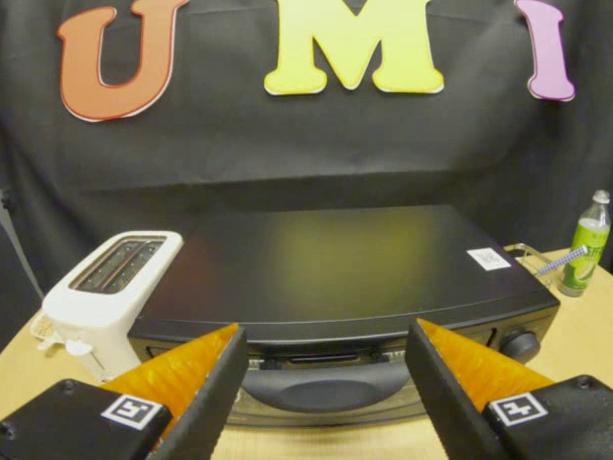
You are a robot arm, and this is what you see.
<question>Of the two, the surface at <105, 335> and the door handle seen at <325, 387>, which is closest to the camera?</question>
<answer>The door handle seen at <325, 387></answer>
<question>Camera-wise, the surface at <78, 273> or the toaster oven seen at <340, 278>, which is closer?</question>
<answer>The toaster oven seen at <340, 278></answer>
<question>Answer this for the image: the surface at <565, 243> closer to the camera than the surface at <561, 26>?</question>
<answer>Nope</answer>
